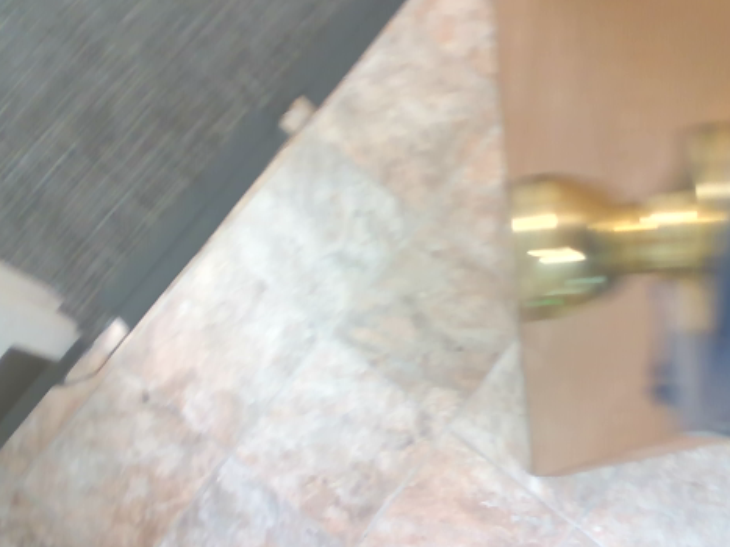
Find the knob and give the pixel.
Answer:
(583, 243)

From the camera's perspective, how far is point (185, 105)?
128.8 cm

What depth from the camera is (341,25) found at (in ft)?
4.277

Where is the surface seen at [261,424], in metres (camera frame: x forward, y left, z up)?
(1.199, 0.130, -0.191)

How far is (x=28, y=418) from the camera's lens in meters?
1.229

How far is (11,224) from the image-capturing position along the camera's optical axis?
1.278m

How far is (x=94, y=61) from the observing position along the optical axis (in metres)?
1.310

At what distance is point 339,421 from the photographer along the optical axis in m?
1.191

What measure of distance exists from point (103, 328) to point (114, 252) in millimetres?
102

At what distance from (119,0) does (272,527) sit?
29.11 inches

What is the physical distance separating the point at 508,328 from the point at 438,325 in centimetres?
8.9

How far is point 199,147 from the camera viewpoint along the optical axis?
1277 mm

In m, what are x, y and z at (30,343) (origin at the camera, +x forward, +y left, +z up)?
(1.198, 0.418, -0.087)

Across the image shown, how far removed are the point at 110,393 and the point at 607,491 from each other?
63.5 centimetres

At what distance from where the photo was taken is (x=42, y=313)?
3.885ft
